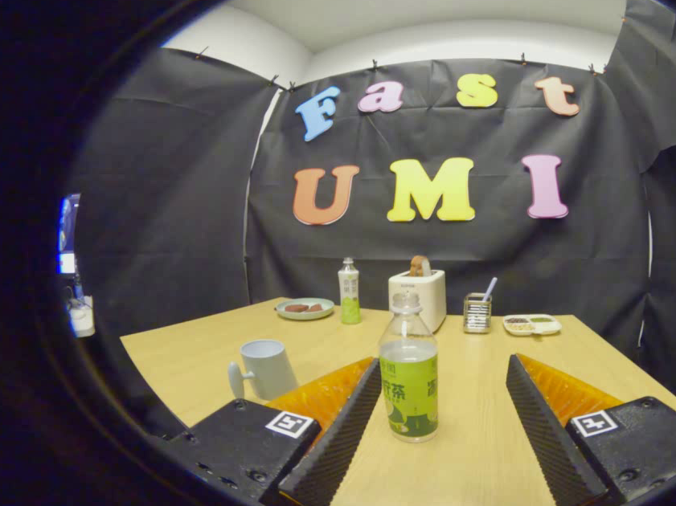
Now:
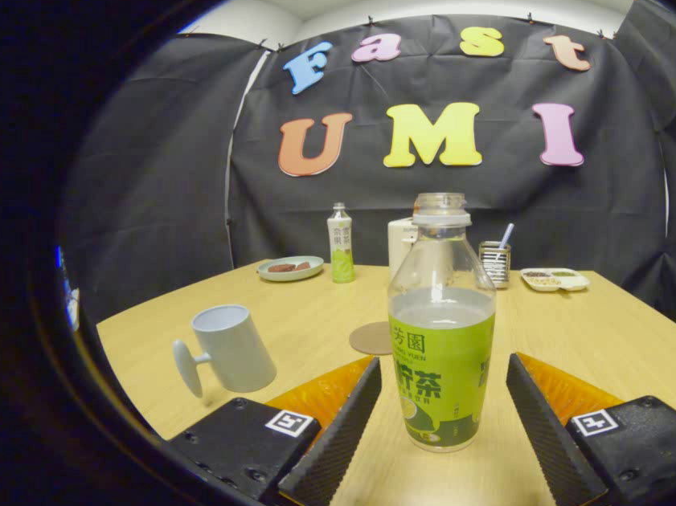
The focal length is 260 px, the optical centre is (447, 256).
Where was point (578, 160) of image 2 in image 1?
[562, 212]
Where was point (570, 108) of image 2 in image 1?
[557, 159]
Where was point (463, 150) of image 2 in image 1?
[458, 206]
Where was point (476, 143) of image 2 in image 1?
[470, 198]
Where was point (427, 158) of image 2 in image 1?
[425, 214]
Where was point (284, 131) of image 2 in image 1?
[297, 179]
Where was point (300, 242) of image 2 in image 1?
[312, 285]
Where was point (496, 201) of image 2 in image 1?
[486, 254]
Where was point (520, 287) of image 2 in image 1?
[500, 331]
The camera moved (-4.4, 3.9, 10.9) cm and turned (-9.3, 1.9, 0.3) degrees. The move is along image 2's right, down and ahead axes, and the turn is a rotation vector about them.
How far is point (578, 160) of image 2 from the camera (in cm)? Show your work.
In image 1: (562, 212)
Lens distortion: too large to triangulate
Estimated depth ≈ 72.7 cm
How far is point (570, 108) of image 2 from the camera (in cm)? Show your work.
In image 1: (557, 159)
Lens distortion: too large to triangulate
Estimated depth ≈ 69.1 cm
